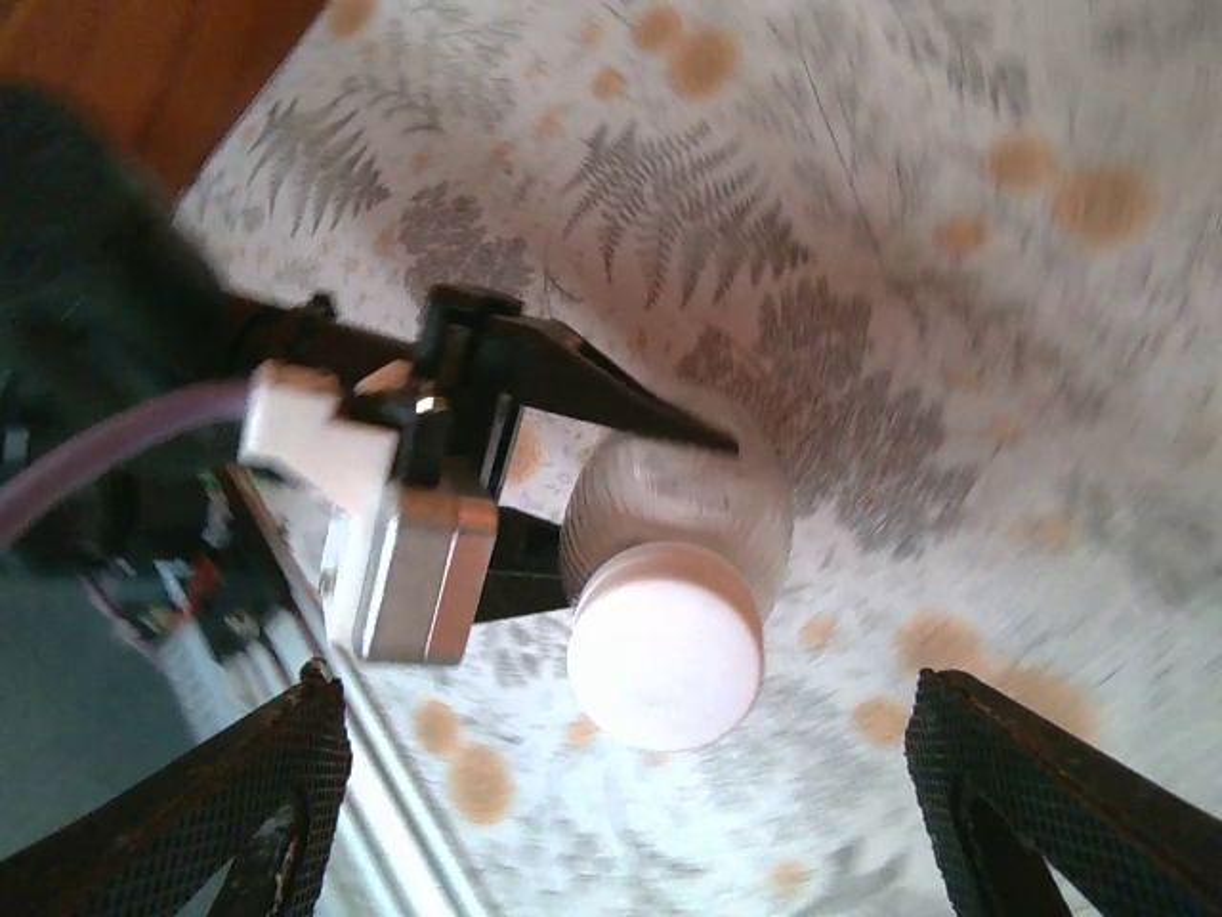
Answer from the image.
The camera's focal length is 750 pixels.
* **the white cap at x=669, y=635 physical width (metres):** 0.038
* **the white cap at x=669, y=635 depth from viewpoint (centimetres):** 14.4
